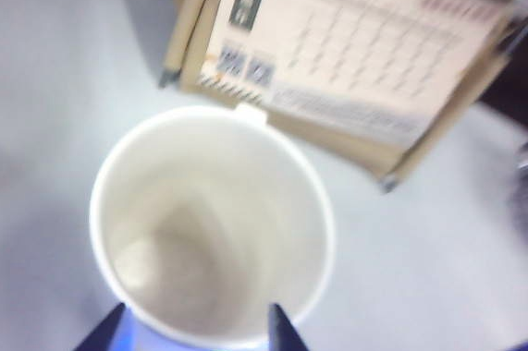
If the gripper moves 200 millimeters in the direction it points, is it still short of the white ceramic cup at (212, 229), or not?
no
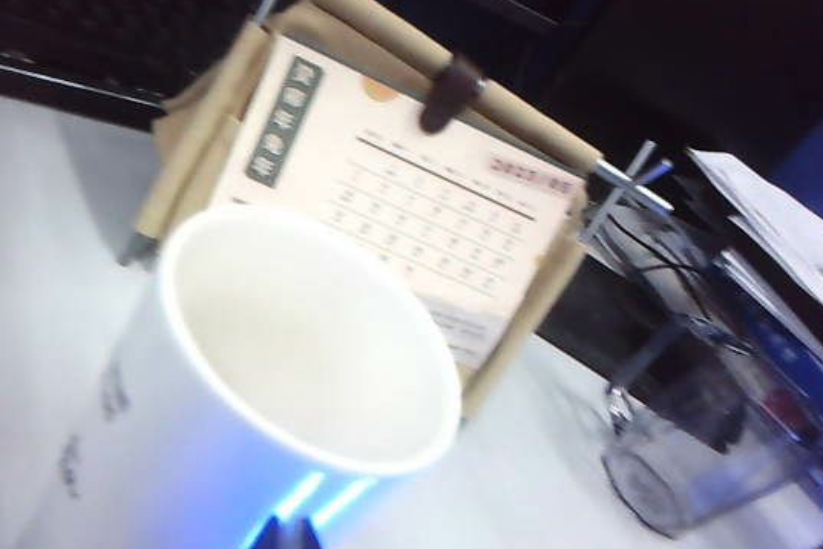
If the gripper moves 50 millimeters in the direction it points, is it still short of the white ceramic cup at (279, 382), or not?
yes
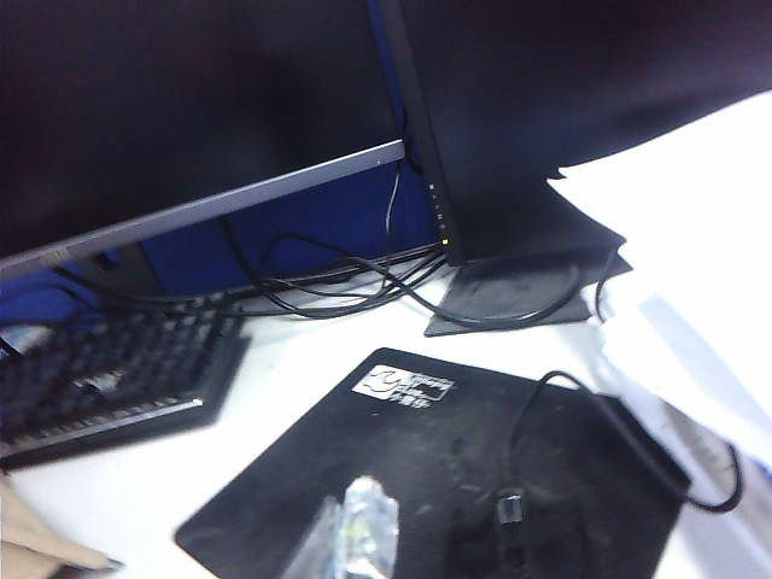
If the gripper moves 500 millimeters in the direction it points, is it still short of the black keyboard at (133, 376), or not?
no
